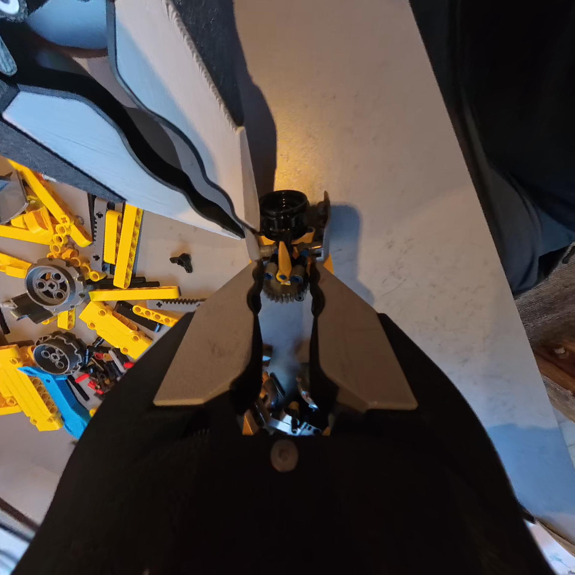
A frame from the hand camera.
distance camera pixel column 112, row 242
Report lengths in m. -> Approximately 0.175 m
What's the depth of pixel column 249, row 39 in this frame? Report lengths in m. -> Approximately 0.141 m
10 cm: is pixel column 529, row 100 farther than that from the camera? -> Yes
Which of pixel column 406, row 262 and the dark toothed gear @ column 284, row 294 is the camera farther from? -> Pixel column 406, row 262
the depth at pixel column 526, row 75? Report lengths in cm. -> Approximately 18.6 cm
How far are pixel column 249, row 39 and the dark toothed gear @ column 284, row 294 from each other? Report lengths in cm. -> Approximately 15.0 cm
